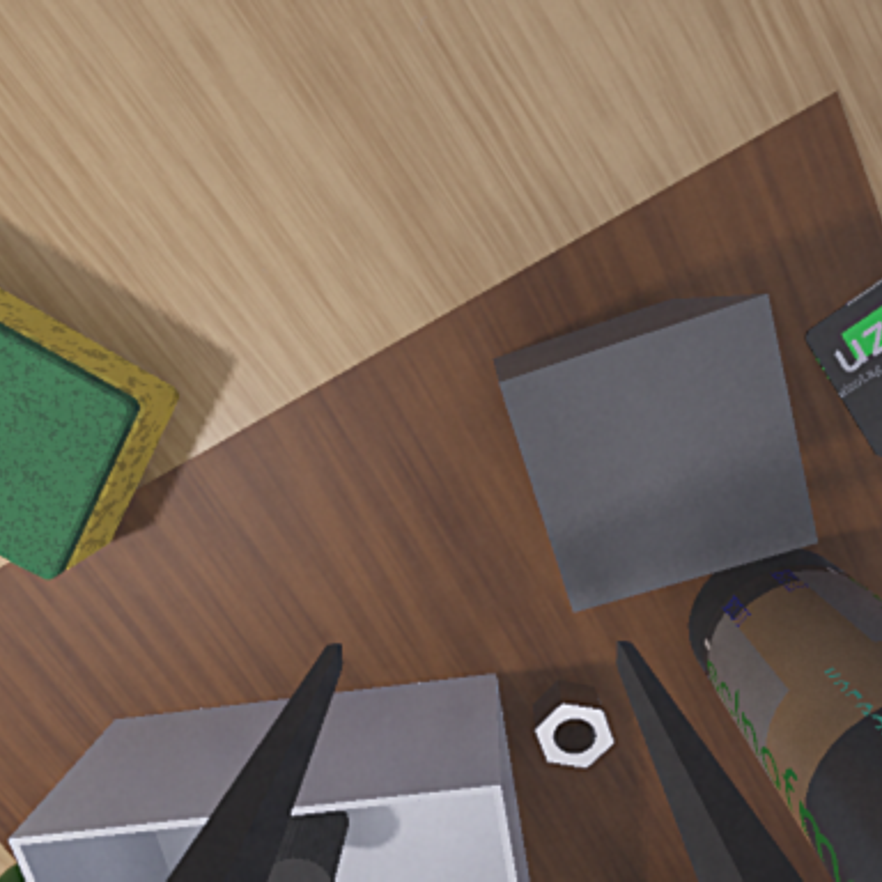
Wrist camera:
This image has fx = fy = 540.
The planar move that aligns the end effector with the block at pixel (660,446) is 4.2 cm to the right and 5.1 cm up.
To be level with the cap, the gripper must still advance 4.7 cm.
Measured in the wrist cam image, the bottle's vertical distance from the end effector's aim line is 1.0 cm down.
